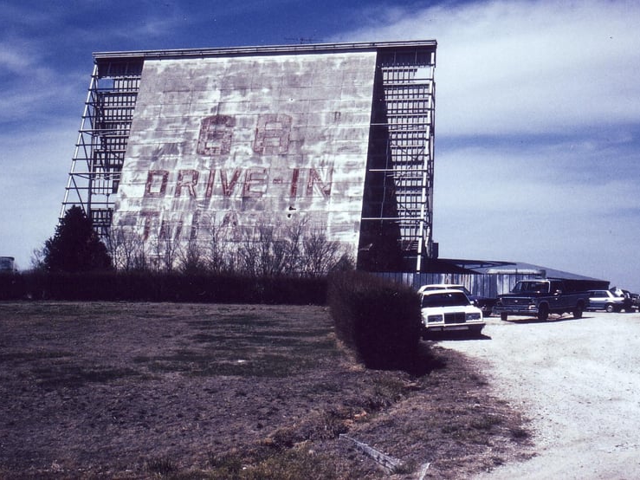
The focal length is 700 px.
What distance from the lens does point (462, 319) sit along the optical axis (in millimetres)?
21985

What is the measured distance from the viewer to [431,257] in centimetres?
5972

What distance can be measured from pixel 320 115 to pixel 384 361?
4451 centimetres

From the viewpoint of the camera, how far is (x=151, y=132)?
60.8 m

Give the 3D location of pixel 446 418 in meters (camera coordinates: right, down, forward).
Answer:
(1.80, 2.53, 9.96)

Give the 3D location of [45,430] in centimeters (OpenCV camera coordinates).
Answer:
(-355, 246, 909)

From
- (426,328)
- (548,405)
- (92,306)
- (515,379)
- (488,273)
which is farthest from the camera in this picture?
(488,273)

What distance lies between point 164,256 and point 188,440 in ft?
156

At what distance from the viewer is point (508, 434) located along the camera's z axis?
8983 mm

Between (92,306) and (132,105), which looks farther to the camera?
(132,105)

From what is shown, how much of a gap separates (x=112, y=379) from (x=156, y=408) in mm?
2883

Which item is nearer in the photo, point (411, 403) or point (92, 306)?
point (411, 403)

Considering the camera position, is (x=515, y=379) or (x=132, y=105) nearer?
(x=515, y=379)

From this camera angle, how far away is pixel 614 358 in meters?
16.6

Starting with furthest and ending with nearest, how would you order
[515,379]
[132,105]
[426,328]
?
[132,105], [426,328], [515,379]

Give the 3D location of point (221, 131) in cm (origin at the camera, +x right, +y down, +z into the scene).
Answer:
(-829, -913, 5890)

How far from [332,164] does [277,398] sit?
4547cm

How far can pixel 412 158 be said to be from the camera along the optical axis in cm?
5892

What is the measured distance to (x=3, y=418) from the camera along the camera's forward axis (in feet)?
31.8

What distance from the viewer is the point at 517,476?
7.17 metres

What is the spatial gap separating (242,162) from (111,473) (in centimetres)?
5099

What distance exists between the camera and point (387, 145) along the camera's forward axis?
195ft

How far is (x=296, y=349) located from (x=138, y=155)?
45449 millimetres
